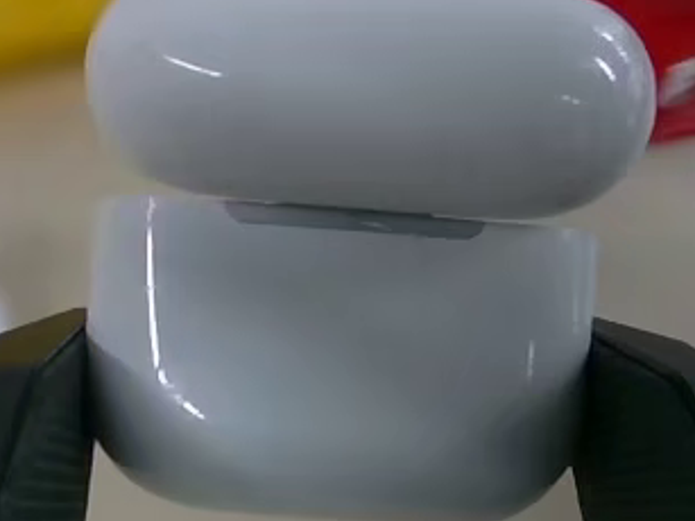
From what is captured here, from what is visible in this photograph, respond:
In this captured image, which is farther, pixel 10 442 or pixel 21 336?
pixel 21 336

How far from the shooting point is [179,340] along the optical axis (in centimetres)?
8.5

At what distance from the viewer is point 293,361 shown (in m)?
0.085

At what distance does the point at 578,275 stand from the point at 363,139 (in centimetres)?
2.7

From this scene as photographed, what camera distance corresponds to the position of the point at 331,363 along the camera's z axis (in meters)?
0.086

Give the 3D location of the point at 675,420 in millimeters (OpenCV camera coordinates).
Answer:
(27, 13, 77)

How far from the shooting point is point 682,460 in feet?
0.243

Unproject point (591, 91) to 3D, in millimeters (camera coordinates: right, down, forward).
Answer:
(21, -15, 81)

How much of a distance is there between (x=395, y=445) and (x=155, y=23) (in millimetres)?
45

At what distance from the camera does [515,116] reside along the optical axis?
0.262 ft

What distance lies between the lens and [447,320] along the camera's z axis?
0.087 m

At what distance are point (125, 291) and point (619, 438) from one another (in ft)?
0.162

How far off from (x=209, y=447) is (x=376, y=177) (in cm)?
3.0

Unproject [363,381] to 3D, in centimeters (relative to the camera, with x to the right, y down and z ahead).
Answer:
(0.1, 1.2, 8.6)

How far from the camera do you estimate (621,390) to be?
0.285 ft

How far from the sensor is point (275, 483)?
85 mm

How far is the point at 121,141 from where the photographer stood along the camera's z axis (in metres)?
0.082

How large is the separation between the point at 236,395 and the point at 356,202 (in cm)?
2.1
